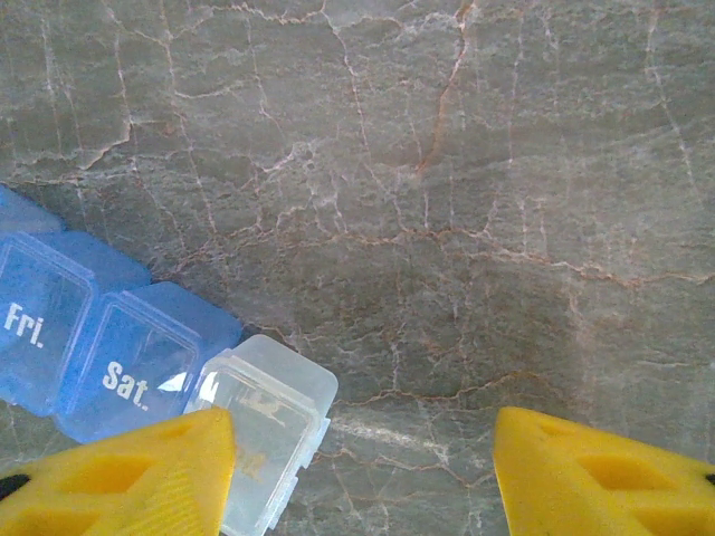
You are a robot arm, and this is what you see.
fingers-to-containers seen at (123,359) vertical offset, tool frame = up: 0.01 meters
camera depth of the containers seen at (123,359) = 0.10 meters
the containers seen at (123,359) sideways distance from gripper = left: 0.05 meters
